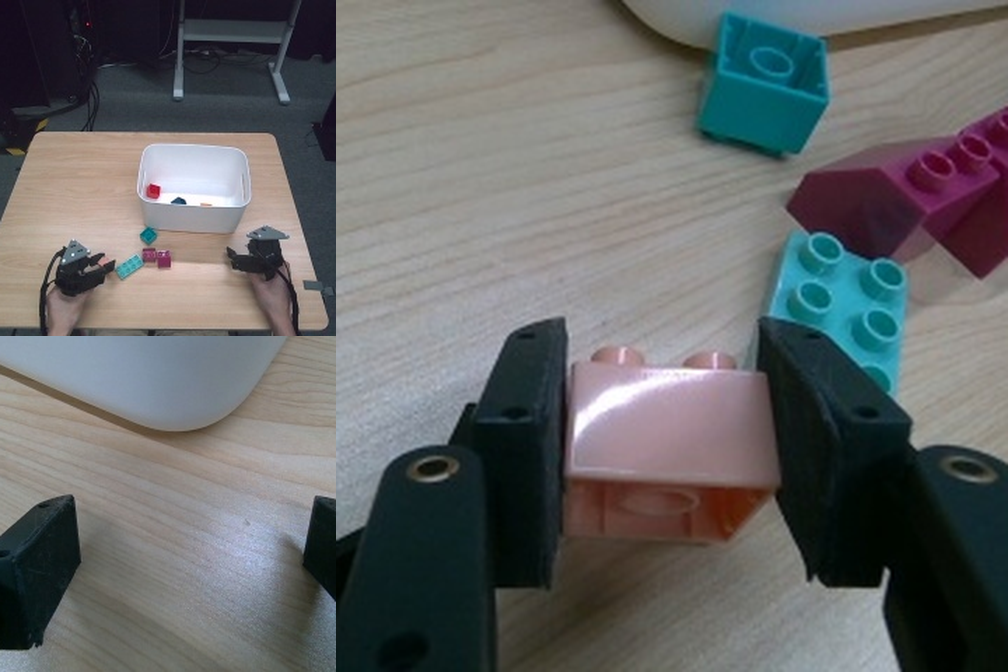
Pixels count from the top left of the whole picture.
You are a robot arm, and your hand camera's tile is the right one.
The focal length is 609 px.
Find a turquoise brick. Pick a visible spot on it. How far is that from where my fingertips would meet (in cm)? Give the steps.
Where the fingertips would meet: at (658, 371), depth ≈ 11.2 cm
Turquoise brick: at (841, 298), depth ≈ 14.3 cm
Ahead = object depth − fingertip depth = 14.3 − 11.2 = 3.1 cm
Right of the fingertips ≈ 4.6 cm
Down from the fingertips ≈ -1.5 cm
Straight-line distance = √(ahead² + right² + down²) = √(3.1² + 4.6² + (-1.5)²) = 5.7 cm
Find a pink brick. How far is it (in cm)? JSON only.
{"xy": [667, 438], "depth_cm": 8.8}
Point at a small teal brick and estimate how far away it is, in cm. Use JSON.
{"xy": [766, 96], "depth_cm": 16.3}
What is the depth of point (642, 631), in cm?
10.5
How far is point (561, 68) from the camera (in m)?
0.186
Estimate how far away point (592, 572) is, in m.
0.107
